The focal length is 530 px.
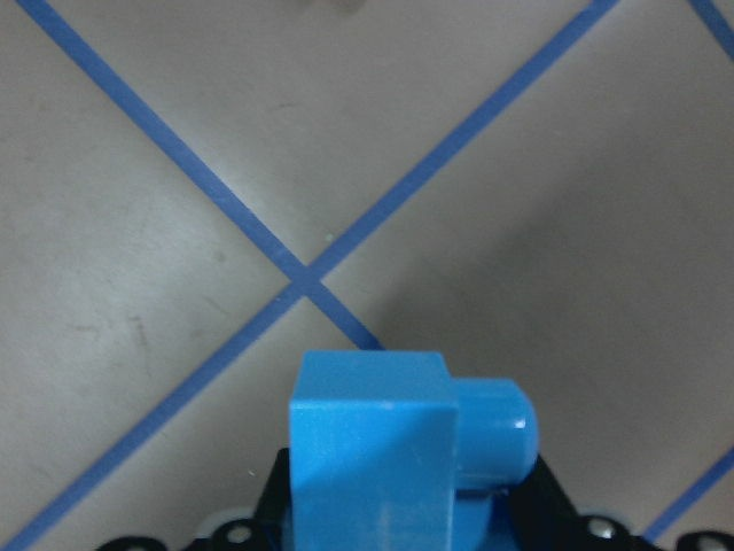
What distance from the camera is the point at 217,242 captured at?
263 mm

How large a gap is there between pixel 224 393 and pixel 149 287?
0.065 metres

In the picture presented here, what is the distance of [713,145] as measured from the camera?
0.935 feet

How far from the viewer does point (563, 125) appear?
27.5 cm

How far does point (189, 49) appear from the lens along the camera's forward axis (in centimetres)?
25.1

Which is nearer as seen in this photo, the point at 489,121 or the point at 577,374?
the point at 489,121

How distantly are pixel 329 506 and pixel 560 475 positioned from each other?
225mm

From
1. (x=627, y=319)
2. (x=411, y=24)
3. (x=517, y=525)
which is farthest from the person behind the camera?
(x=627, y=319)

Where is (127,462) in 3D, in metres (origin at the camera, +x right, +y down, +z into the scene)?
(-0.124, 0.094, 0.272)

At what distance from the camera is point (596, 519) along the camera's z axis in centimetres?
11.1

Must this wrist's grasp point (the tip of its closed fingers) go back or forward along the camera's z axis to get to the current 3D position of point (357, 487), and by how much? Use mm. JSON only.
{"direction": "back", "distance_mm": 44}

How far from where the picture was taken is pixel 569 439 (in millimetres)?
298

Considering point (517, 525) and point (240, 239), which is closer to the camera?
point (517, 525)

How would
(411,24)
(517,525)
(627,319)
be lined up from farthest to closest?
(627,319), (411,24), (517,525)

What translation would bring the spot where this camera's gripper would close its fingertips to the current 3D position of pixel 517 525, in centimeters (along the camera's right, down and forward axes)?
(2.7, 0.9, -1.8)

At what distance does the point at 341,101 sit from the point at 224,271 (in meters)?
0.102

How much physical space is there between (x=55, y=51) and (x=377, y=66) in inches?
5.91

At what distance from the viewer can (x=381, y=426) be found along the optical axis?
114 mm

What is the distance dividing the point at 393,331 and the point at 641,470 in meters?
0.168

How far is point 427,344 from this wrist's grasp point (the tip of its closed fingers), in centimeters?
12.5

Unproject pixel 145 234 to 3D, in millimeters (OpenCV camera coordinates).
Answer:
(-109, -21, 259)

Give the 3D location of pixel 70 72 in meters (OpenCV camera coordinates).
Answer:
(-0.139, -0.095, 0.247)

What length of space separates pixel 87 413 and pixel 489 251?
0.723ft

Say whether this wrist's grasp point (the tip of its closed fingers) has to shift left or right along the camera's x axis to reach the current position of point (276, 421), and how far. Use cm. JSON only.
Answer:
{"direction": "left", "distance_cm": 6.1}

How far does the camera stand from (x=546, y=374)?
29.1cm

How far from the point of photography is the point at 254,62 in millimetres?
255

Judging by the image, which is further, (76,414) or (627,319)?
(627,319)
